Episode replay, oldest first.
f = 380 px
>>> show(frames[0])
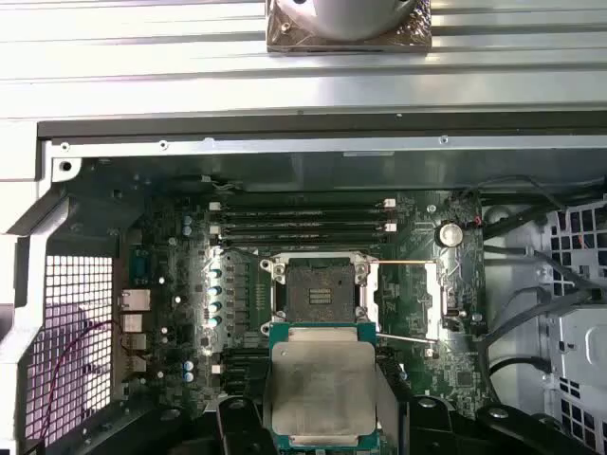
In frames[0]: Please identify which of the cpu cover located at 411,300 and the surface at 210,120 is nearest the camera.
The surface at 210,120
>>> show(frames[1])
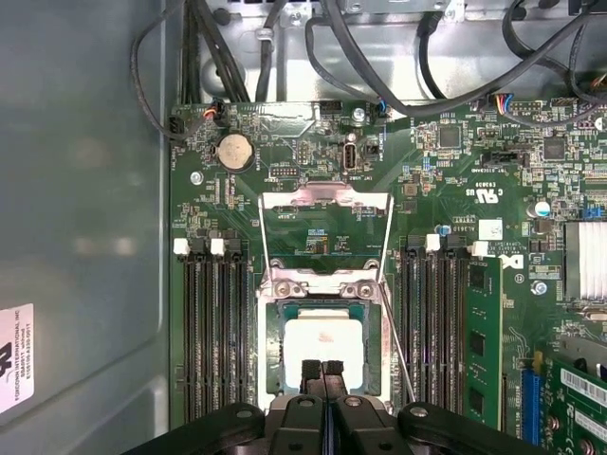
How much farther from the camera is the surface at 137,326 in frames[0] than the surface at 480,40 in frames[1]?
0.071 m
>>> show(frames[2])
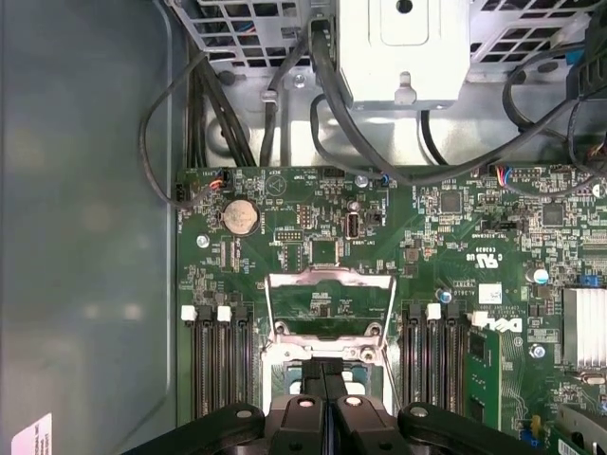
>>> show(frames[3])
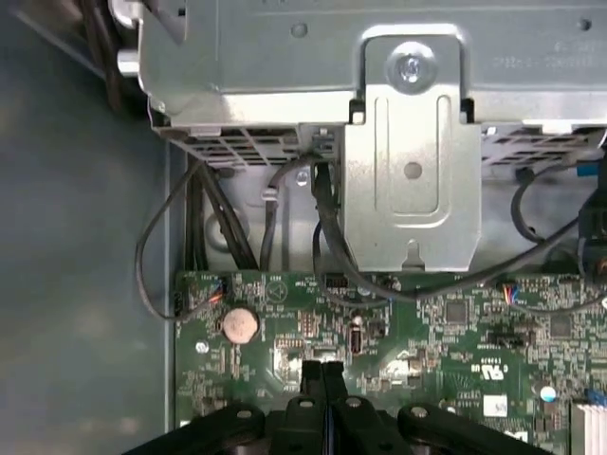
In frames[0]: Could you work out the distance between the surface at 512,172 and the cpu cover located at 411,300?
0.129 m
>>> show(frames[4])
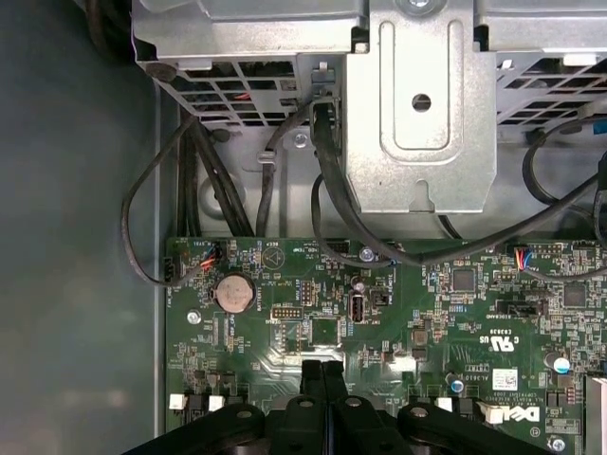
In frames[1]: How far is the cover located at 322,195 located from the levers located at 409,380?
0.114 m
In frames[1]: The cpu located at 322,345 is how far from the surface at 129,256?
0.111 m
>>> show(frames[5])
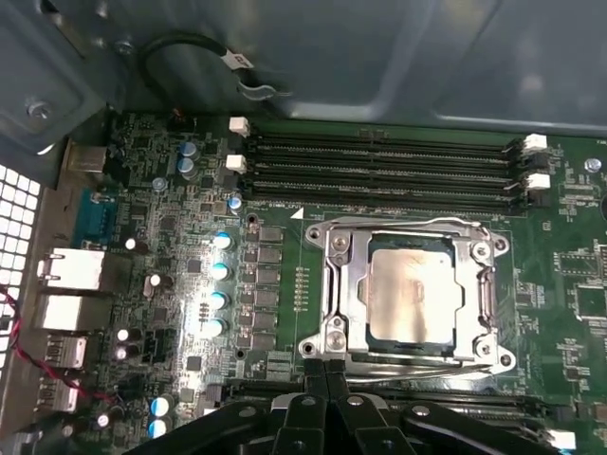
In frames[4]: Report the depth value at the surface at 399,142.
0.121 m
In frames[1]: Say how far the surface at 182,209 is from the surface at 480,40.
0.207 m
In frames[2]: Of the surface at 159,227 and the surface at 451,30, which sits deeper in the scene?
The surface at 159,227
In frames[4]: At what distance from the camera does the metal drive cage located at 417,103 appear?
0.123 m
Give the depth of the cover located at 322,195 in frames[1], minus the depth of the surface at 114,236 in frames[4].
0.053 m
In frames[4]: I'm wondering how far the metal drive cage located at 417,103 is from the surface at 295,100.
0.065 m
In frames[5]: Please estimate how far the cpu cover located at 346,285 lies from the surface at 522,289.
0.088 m
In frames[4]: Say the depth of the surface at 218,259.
0.192 m
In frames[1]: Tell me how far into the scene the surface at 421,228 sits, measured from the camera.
0.213 m
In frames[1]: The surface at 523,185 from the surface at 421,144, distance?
0.061 m
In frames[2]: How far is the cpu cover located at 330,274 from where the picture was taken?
0.219 m
